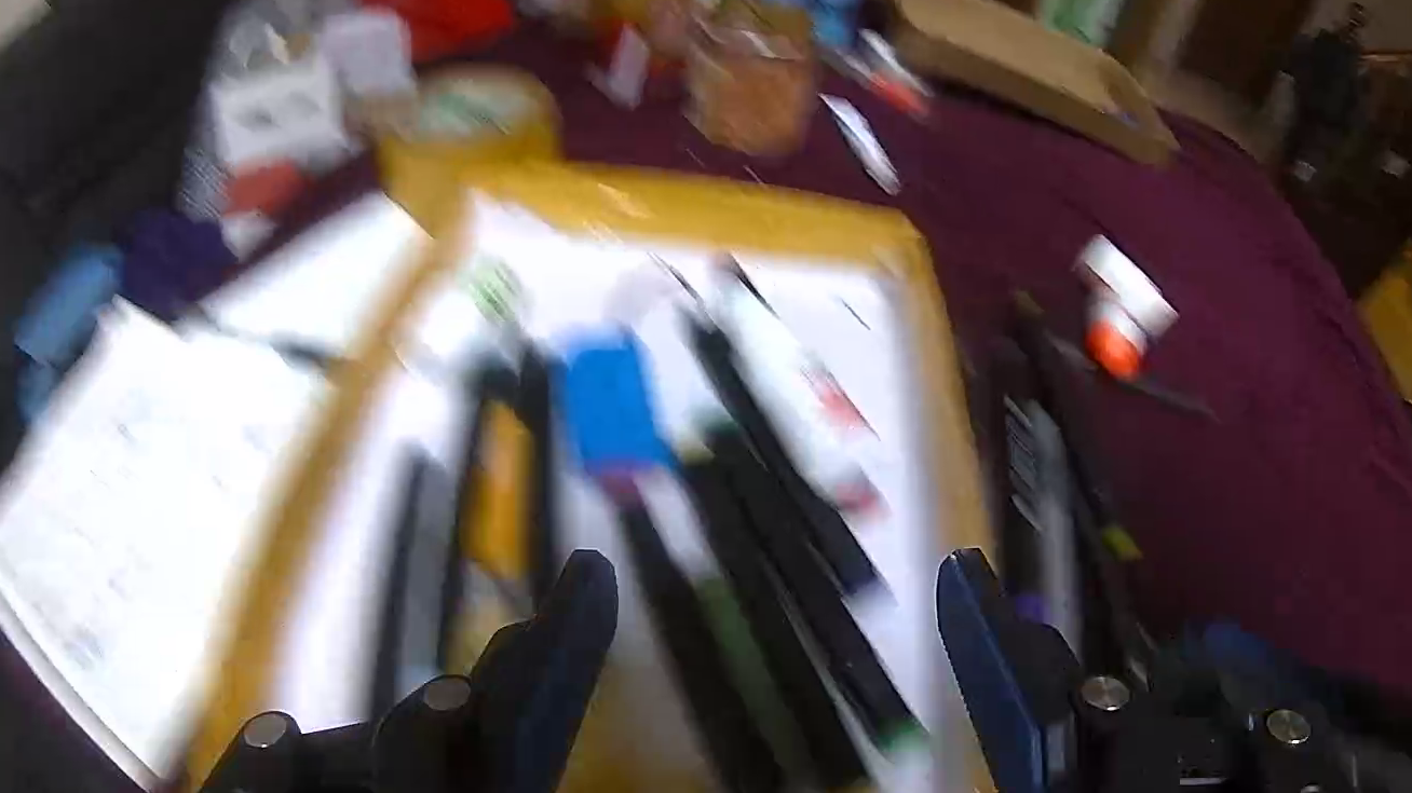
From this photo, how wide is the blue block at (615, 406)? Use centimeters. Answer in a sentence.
The blue block at (615, 406) has a width of 3.5 cm.

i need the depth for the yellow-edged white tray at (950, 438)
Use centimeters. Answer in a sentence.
The range from the camera to the yellow-edged white tray at (950, 438) is 24.1 cm.

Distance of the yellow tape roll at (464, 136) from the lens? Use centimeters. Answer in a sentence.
The distance from the camera to the yellow tape roll at (464, 136) is 30.9 cm.

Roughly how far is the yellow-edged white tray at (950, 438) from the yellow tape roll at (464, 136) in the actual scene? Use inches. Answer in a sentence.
A string stretched from the yellow-edged white tray at (950, 438) to the yellow tape roll at (464, 136) would measure 11.2 in.

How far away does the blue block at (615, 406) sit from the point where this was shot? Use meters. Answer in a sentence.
In camera coordinates, the blue block at (615, 406) has a depth of 0.243 m.

